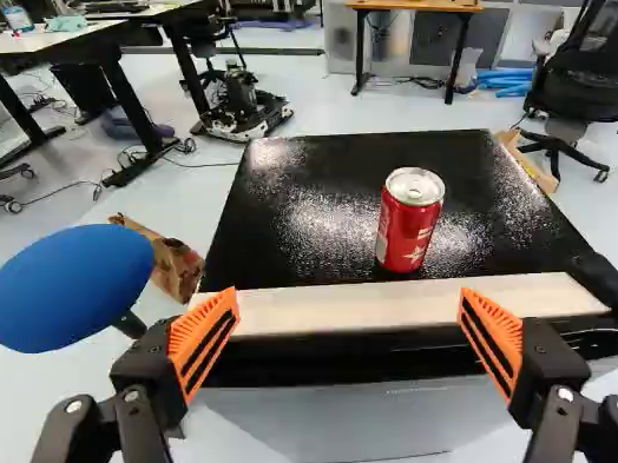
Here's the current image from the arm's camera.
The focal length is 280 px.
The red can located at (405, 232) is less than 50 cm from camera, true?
Yes.
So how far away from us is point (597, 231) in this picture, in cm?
About 126.7 cm.
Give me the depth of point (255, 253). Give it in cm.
About 35.9 cm.
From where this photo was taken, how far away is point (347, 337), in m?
About 0.271 m.
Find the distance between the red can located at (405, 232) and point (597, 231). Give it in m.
About 1.725 m.
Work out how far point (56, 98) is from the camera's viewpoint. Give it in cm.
About 326.1 cm.
